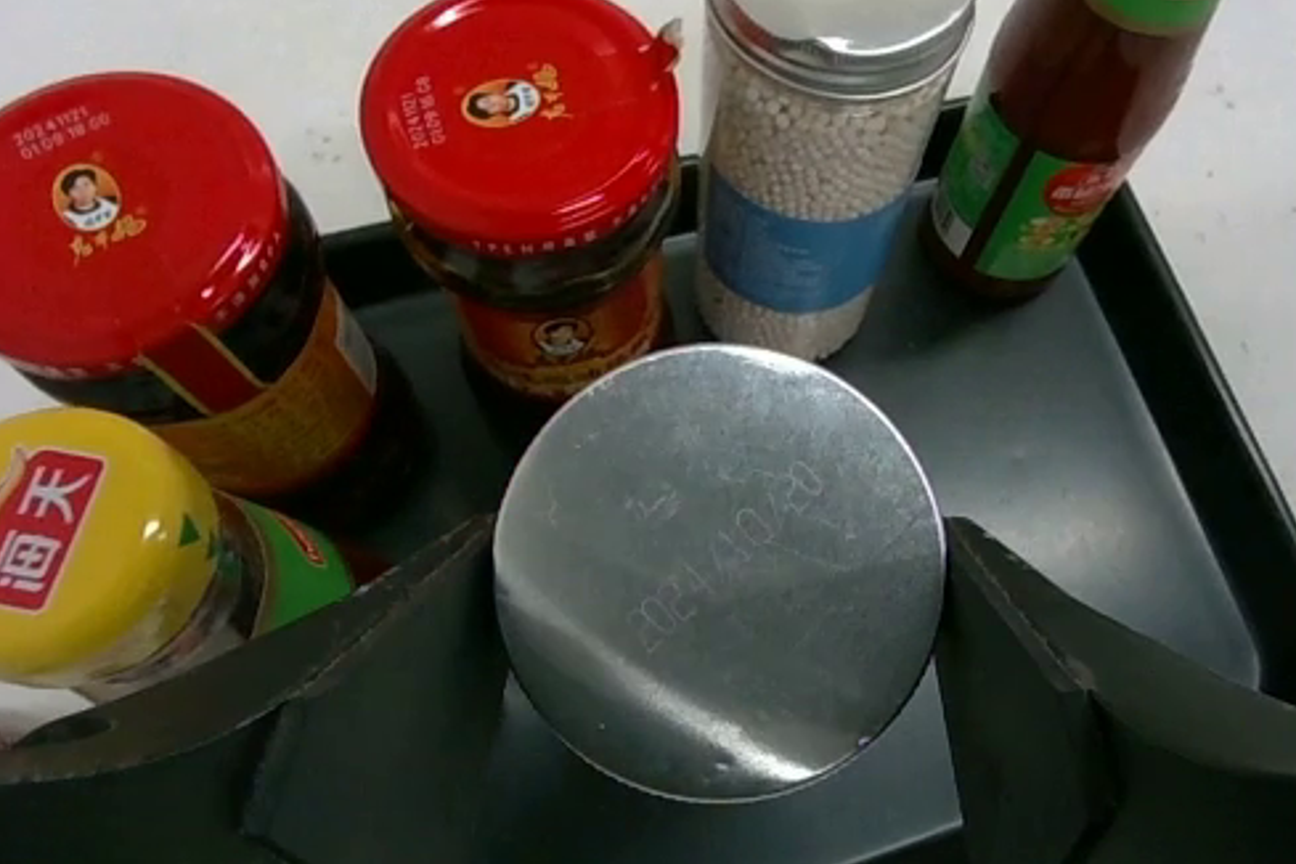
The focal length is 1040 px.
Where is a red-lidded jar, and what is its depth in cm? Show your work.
Pixel: (518, 102)
Edges: (388, 192), (677, 192)
Apparent size = 677 − 388 = 289 px
Actual size ≈ 5.9 cm
Distance from the camera = focal length × actual size ÷ apparent size = 1040 × 5.9 ÷ 289 = 21.2 cm
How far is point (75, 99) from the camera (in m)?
0.205
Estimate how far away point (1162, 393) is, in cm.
34.5
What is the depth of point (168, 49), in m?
0.373
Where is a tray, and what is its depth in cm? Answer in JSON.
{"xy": [1072, 420], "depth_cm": 34.6}
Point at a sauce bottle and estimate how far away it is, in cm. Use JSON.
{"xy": [1087, 62], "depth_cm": 25.5}
